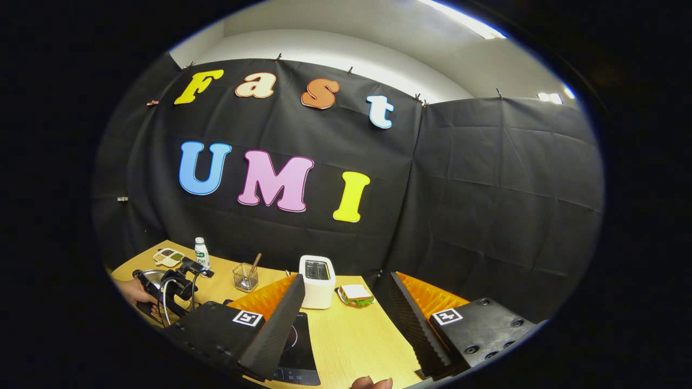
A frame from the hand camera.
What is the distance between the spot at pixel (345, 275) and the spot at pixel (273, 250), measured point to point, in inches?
The distance separating the spot at pixel (345, 275) and the spot at pixel (273, 250) is roughly 19.9 inches.
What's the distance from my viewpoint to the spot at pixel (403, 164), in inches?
The camera sees the spot at pixel (403, 164) at a depth of 47.8 inches.
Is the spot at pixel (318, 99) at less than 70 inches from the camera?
Yes.
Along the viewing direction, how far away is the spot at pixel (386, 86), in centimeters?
In this image, the depth of the spot at pixel (386, 86) is roughly 118.4 centimeters.
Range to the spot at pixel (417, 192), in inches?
Seen from the camera, the spot at pixel (417, 192) lies at a depth of 46.7 inches.
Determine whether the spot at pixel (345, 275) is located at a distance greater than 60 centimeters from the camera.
Yes.
